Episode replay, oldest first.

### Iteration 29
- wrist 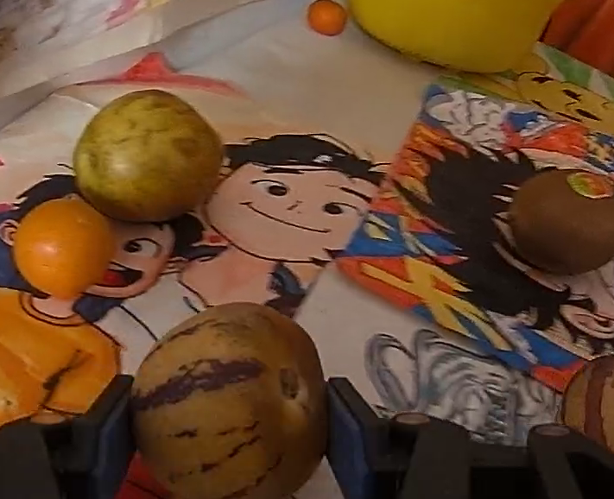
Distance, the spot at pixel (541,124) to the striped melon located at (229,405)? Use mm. 375 mm

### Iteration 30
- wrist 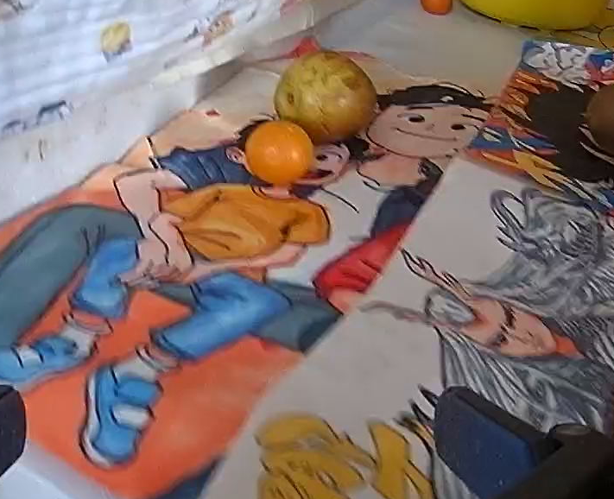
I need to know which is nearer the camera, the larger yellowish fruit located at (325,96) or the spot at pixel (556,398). The spot at pixel (556,398)

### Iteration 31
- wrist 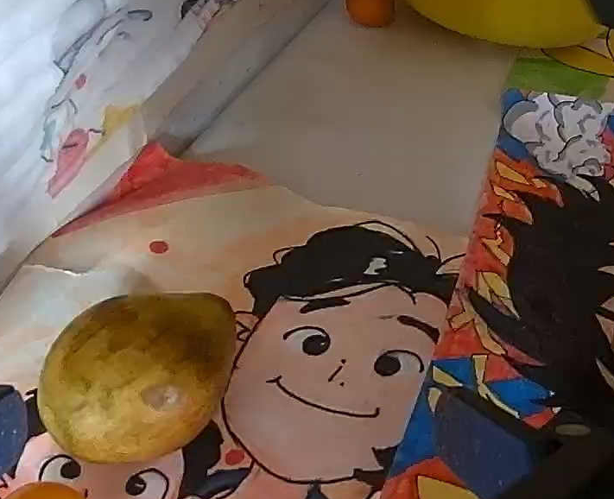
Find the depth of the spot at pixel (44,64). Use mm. 151 mm
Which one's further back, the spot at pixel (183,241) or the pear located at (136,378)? The spot at pixel (183,241)
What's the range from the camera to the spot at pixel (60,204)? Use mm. 217 mm
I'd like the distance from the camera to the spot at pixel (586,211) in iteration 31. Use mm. 291 mm

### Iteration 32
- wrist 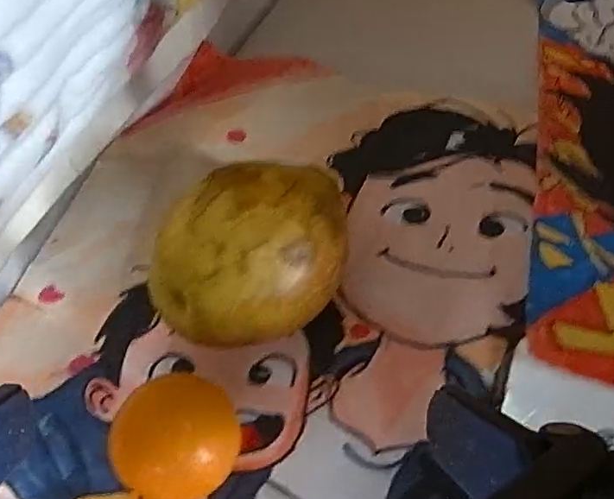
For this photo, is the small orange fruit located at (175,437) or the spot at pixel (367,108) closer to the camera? The small orange fruit located at (175,437)
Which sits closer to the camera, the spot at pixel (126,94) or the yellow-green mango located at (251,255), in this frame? The yellow-green mango located at (251,255)
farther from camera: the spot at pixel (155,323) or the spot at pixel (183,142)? The spot at pixel (183,142)
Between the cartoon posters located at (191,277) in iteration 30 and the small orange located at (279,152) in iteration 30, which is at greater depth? The small orange
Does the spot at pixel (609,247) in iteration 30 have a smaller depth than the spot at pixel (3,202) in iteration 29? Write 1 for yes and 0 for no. 0
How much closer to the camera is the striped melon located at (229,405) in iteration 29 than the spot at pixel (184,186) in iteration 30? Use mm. 201 mm
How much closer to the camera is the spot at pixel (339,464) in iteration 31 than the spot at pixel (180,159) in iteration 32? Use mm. 34 mm
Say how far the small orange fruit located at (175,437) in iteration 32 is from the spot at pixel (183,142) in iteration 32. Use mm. 128 mm
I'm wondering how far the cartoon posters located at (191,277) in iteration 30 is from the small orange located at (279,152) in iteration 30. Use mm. 91 mm
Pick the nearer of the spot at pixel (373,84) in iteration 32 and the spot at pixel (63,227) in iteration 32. The spot at pixel (63,227) in iteration 32
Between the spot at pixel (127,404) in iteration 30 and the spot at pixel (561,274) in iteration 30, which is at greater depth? The spot at pixel (561,274) in iteration 30
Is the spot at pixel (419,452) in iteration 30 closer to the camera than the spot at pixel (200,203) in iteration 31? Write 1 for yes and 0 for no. 1
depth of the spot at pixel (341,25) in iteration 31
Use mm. 420 mm
